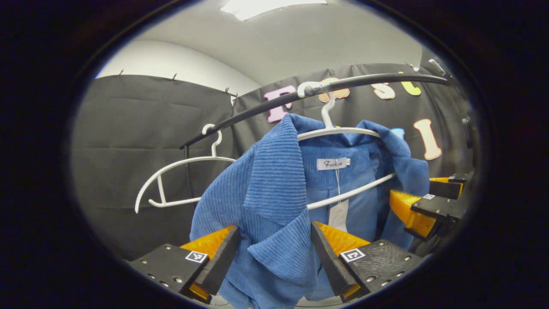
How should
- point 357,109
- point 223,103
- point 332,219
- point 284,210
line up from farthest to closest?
point 223,103
point 357,109
point 332,219
point 284,210

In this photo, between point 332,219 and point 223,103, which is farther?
point 223,103

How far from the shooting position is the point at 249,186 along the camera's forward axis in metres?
0.130

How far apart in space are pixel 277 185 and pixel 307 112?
95.5cm

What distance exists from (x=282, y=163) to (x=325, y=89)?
0.160m

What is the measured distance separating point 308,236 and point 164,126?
43.84 inches

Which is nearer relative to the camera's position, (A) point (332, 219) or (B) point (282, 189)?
(B) point (282, 189)

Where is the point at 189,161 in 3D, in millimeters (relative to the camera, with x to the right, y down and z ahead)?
(-189, 13, 264)

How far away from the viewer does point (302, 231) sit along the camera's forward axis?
0.116m

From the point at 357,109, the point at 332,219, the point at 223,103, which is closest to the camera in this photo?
the point at 332,219

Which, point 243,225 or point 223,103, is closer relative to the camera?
point 243,225

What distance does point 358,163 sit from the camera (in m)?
0.194

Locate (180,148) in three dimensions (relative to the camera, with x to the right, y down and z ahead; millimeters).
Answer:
(-384, -35, 467)

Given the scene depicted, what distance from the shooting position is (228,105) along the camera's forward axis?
134.4 cm

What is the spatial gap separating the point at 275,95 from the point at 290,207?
1.206 m

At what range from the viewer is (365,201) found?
0.196 meters

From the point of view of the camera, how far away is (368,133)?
17.8 centimetres

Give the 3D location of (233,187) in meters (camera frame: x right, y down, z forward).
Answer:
(-0.044, 0.039, 0.142)

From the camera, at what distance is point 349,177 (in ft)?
0.628

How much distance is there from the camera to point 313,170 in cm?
17.6

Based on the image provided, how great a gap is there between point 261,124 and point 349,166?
1.012 meters

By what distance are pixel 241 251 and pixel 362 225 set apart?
21.9cm

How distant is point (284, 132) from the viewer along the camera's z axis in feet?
0.463
